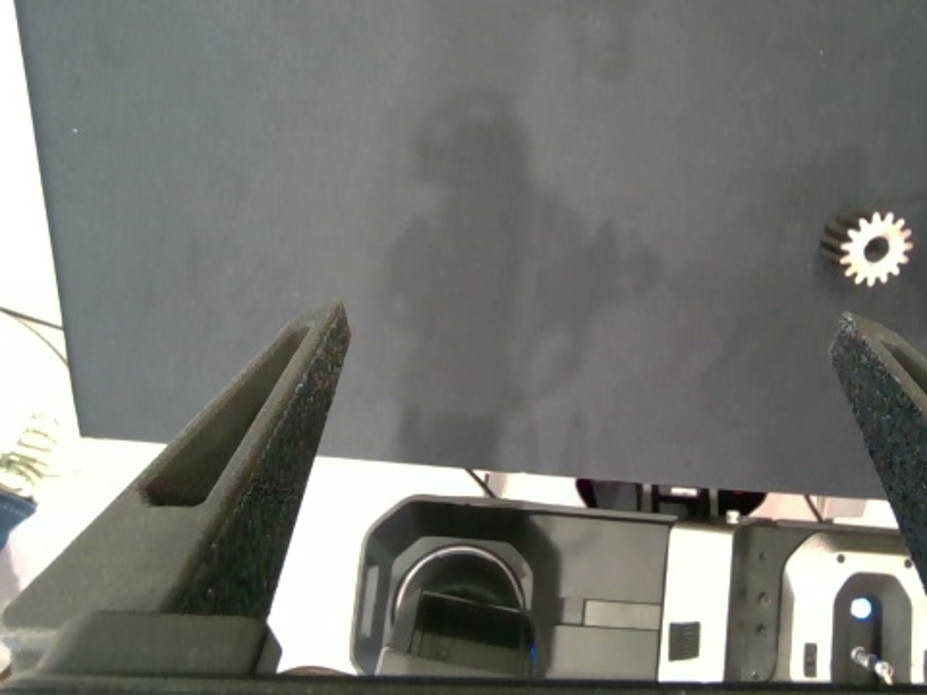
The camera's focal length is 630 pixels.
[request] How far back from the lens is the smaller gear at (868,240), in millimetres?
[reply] about 352mm
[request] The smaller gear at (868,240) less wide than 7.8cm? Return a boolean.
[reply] true
